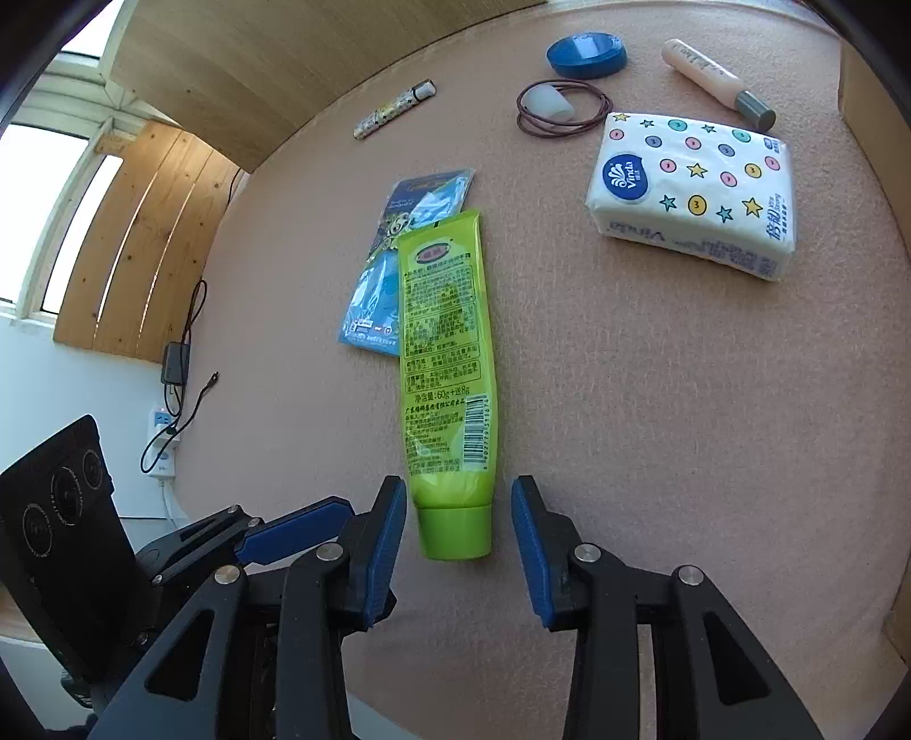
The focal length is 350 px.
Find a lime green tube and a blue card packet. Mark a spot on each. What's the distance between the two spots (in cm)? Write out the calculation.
Lime green tube: pixel (447, 364), depth: about 13.0 cm
Blue card packet: pixel (376, 294), depth: about 18.1 cm
Difference across the image: about 5.9 cm
Depth difference = 18.1 - 13.0 = 5.1 cm
Distance = sqrt(difference across the image^2 + depth difference^2) = sqrt(5.9^2 + 5.1^2) = 7.8 cm
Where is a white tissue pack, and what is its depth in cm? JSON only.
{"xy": [694, 193], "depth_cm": 7.8}
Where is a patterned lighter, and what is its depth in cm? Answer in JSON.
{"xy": [393, 108], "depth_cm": 21.2}
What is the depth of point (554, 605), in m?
0.064
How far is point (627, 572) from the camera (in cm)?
6.7
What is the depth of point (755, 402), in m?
0.085
